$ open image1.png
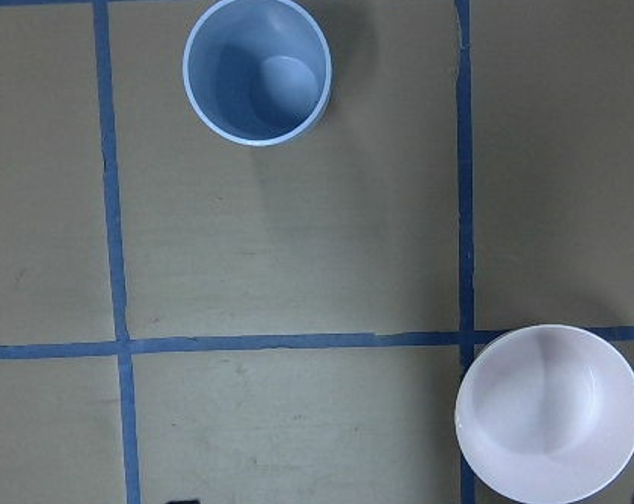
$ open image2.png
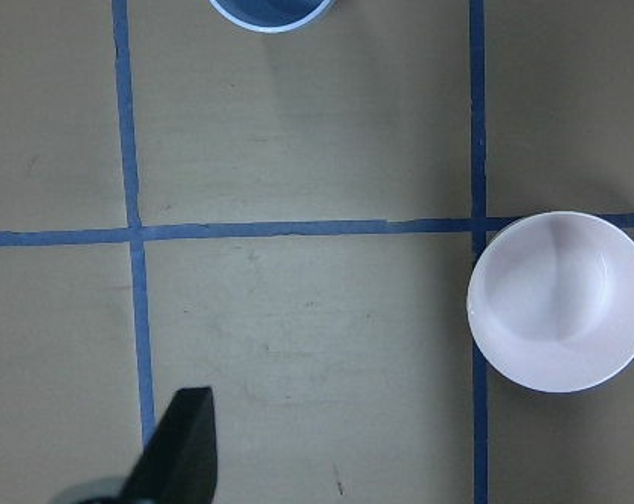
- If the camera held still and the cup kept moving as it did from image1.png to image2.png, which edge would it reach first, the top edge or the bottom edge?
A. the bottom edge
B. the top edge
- B.
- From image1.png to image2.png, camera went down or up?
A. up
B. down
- B.
